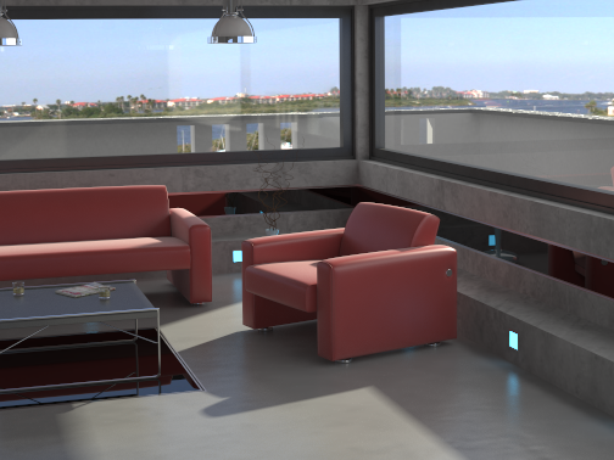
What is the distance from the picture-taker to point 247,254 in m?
7.66

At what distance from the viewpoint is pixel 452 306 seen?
290 inches

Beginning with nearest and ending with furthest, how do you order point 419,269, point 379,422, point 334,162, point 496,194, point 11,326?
point 379,422 < point 11,326 < point 419,269 < point 496,194 < point 334,162

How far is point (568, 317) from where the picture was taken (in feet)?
22.7

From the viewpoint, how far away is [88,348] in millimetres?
7362

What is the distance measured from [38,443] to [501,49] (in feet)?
14.7

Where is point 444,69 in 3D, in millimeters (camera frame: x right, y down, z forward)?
(1139, -1335, 8994)

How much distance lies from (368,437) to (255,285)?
205cm

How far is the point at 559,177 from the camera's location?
24.2 ft

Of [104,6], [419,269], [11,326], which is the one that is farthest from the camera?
[104,6]

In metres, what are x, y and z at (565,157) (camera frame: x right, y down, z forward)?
(1.73, -0.49, 7.30)

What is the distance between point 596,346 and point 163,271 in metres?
4.59

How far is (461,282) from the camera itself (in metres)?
7.97

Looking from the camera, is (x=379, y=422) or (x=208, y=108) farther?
(x=208, y=108)

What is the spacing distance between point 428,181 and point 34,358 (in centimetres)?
359

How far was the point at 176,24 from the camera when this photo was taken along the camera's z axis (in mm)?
9932

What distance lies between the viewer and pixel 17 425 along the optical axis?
19.1 ft

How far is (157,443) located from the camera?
554cm

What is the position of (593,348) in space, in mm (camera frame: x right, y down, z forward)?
(1601, 659, 6176)

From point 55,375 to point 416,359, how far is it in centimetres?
229

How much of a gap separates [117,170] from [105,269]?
6.01 feet

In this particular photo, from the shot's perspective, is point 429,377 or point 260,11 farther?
point 260,11
